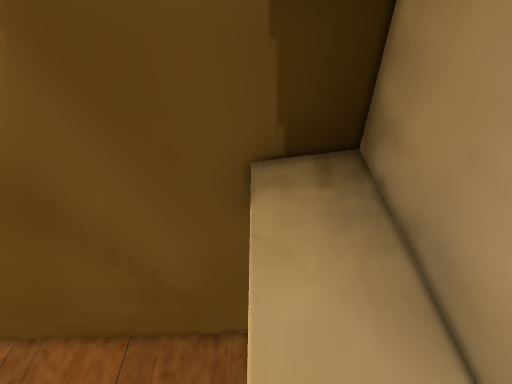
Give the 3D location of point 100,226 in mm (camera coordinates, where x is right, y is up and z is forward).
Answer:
(-160, -35, 221)

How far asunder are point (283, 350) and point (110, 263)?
30.0cm

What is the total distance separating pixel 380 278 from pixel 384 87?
90mm

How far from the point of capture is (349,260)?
99 millimetres

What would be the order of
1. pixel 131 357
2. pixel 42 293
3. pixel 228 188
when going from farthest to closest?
pixel 131 357, pixel 42 293, pixel 228 188

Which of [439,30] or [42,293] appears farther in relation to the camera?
[42,293]

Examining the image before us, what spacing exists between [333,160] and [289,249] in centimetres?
7.0

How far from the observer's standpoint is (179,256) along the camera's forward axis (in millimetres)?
276

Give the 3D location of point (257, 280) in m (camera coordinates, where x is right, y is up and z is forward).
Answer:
(0.001, -0.041, 0.100)

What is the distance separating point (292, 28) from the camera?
95 millimetres

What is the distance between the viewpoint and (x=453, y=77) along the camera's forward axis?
6.5 cm

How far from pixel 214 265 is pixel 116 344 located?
0.854 meters

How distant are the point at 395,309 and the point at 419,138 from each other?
6.7 cm

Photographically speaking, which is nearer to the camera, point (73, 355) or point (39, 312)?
point (39, 312)

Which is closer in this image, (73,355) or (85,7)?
(85,7)

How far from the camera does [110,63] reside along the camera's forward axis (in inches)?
4.16

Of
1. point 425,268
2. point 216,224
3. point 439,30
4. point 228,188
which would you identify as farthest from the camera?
point 216,224

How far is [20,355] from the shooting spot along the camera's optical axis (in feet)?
2.795

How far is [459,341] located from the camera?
74mm

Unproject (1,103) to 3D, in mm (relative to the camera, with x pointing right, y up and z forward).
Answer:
(-143, 50, 121)

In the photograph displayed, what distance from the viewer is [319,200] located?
0.406ft

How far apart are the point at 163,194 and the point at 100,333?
36.06 inches

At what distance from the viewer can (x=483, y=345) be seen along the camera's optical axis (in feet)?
0.211
